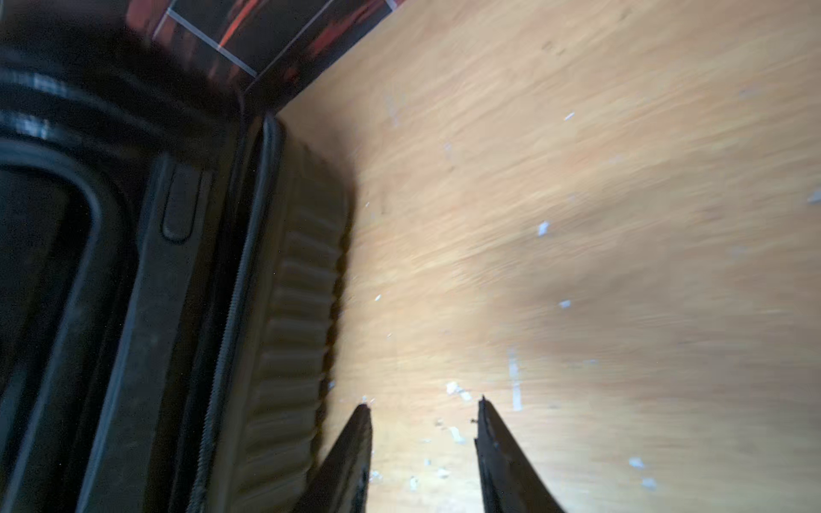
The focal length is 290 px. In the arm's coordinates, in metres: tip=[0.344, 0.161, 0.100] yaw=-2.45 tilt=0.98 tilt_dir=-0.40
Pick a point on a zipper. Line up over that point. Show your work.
Zipper: at (224, 346)
Going straight down, the gripper lands at: (503, 400)
Error right in the image ≈ -0.131 m
Error up in the image ≈ 0.025 m
Image right, in the arm's axes = (cos(yaw), sin(yaw)) = (cos(-2.45), sin(-2.45)) = (-0.770, -0.638)
Image up, in the arm's axes = (-sin(yaw), cos(yaw)) = (0.638, -0.770)
Move = error right × image right + error up × image up = -0.131 × (-0.770, -0.638) + 0.025 × (0.638, -0.770) = (0.117, 0.064) m
Goal = tip + move = (0.344, 0.161) + (0.117, 0.064) = (0.461, 0.225) m
Length of the move = √(0.117² + 0.064²) = 0.133 m
Lined up before moving (within 0.02 m)? 0.133 ≥ 0.02, so no
